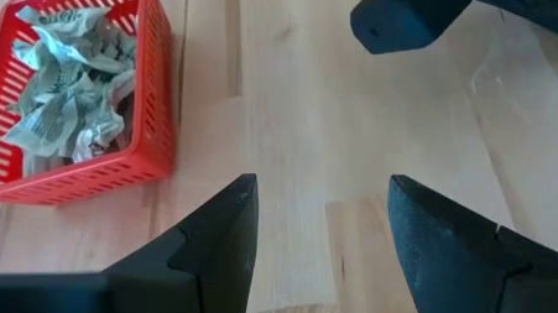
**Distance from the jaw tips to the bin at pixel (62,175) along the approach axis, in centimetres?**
7.6 centimetres

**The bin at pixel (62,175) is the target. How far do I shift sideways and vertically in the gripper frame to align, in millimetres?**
120 millimetres to the left, 35 millimetres down

